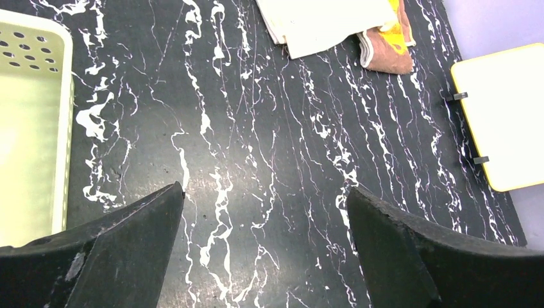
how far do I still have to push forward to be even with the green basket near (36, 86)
Roughly 15.1 centimetres ahead of the tips.
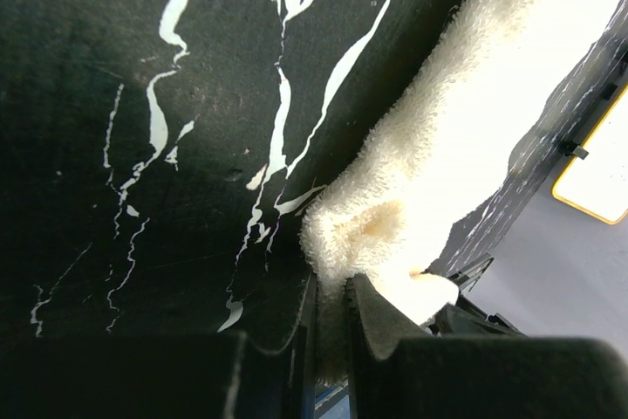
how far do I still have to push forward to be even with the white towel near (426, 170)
Roughly 0.6 centimetres ahead of the tips.
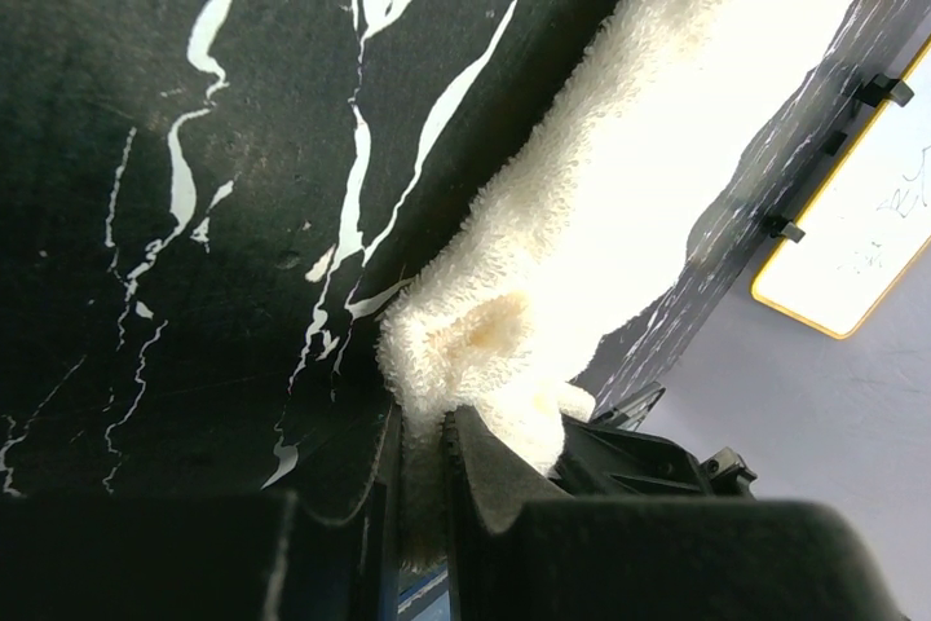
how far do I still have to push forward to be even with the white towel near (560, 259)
Roughly 0.6 centimetres ahead of the tips.
